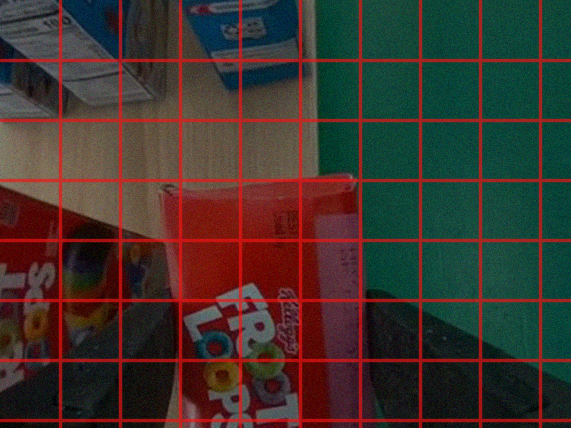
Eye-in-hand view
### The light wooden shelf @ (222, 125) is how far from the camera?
That's 24.6 cm.

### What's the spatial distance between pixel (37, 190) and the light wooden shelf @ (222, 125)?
The distance is about 10.7 cm.

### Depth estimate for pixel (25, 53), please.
About 19.6 cm from the camera.

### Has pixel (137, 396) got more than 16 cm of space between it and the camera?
no

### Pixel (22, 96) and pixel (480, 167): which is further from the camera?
Pixel (480, 167), by depth.

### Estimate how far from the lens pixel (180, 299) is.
9.4 cm, roughly.

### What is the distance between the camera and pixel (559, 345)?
It's about 34.0 cm away.

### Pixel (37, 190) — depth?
It's roughly 25.5 cm from the lens.

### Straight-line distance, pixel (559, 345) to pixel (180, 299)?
It comes to 32.1 cm.

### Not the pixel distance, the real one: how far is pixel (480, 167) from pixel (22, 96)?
Somewhere around 29.9 cm.

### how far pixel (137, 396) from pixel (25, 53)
Estimated: 17.9 cm.

